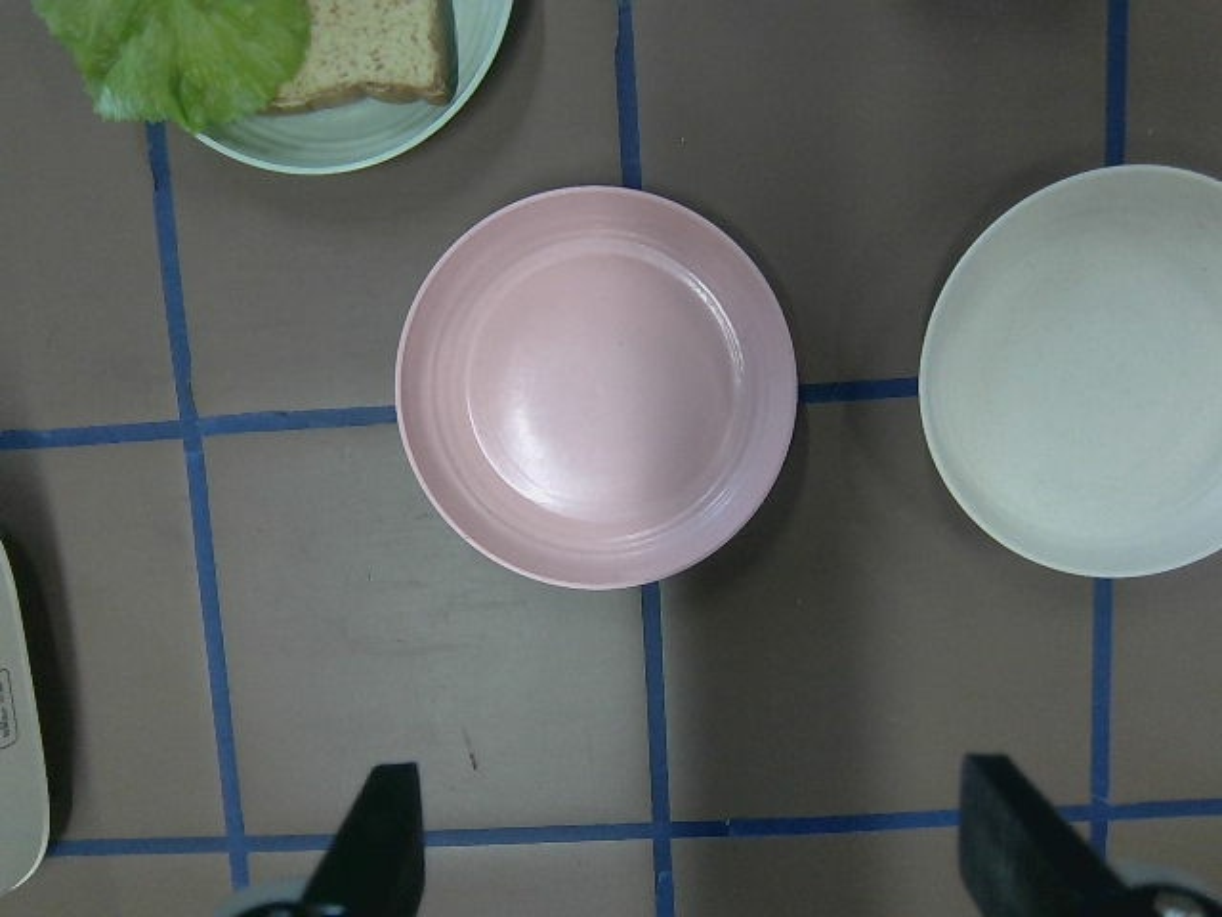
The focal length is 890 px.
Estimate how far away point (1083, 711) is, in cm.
48.3
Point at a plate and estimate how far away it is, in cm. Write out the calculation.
Pixel: (596, 386)
Opposite edges: (396, 387), (795, 387)
Size in the image = 795 − 396 = 399 px
Actual size ≈ 20.2 cm
Distance = focal length × actual size ÷ size in the image = 890 × 20.2 ÷ 399 = 45.1 cm
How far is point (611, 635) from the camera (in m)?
0.487
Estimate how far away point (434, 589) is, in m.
0.487
